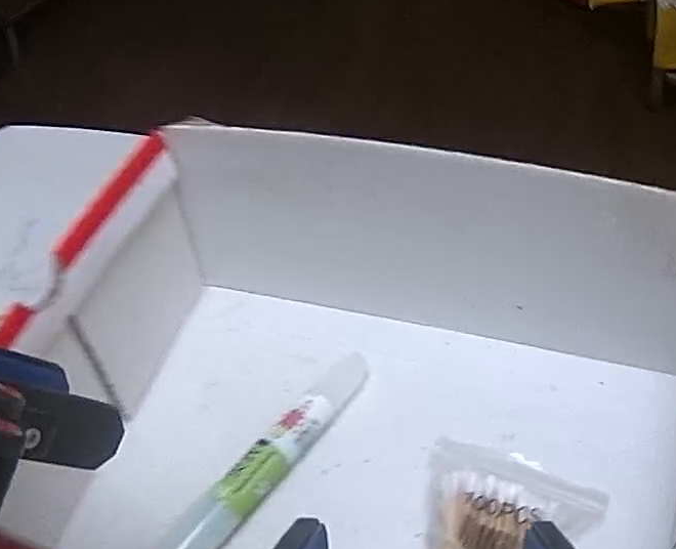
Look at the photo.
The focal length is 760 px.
[INFO] camera depth of the swab bag at <497, 512> (metres): 0.295
[INFO] distant one of the surface at <614, 313>, the surface at <451, 544>: surface at <614, 313>
[INFO] depth reading for the pen at <282, 451> (metres): 0.339
[INFO] nearest pick (the surface at <214, 371>, the surface at <670, 420>): surface at <670, 420>
